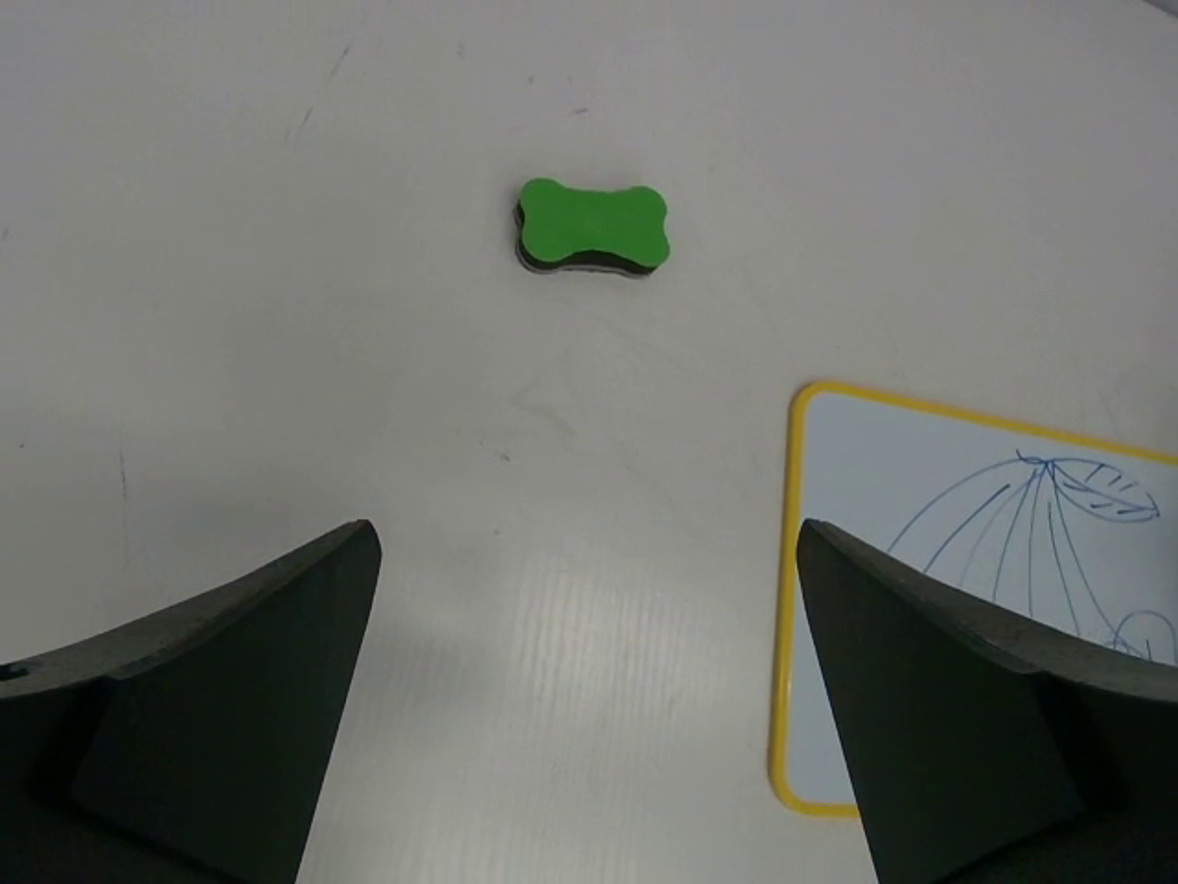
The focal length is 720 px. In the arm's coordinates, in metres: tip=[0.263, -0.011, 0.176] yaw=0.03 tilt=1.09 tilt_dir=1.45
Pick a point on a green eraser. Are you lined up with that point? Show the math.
Green eraser: pixel (571, 229)
Going straight down, the gripper lands at: (481, 561)
Error right in the image ≈ 0.035 m
Error up in the image ≈ 0.151 m
Image right, in the arm's axes = (cos(yaw), sin(yaw)) = (cos(0.03), sin(0.03)) = (1.000, 0.030)
Image up, in the arm's axes = (-sin(yaw), cos(yaw)) = (-0.030, 1.000)
Move = error right × image right + error up × image up = 0.035 × (1.000, 0.030) + 0.151 × (-0.030, 1.000) = (0.030, 0.152) m
Goal = tip + move = (0.263, -0.011) + (0.030, 0.152) = (0.293, 0.141) m
Length of the move = √(0.030² + 0.152²) = 0.155 m
Lined up (within 0.02 m)? 0.155 ≥ 0.02, so no
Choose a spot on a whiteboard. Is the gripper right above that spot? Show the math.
Whiteboard: pixel (1050, 523)
Going straight down, the gripper lands at: (481, 561)
Error right in the image ≈ 0.318 m
Error up in the image ≈ 0.023 m
Image right, in the arm's axes = (cos(yaw), sin(yaw)) = (cos(0.03), sin(0.03)) = (1.000, 0.030)
Image up, in the arm's axes = (-sin(yaw), cos(yaw)) = (-0.030, 1.000)
Move = error right × image right + error up × image up = 0.318 × (1.000, 0.030) + 0.023 × (-0.030, 1.000) = (0.317, 0.033) m
Goal = tip + move = (0.263, -0.011) + (0.317, 0.033) = (0.580, 0.022) m
Length of the move = √(0.317² + 0.033²) = 0.319 m
Lined up (within 0.02 m)? 0.319 ≥ 0.02, so no
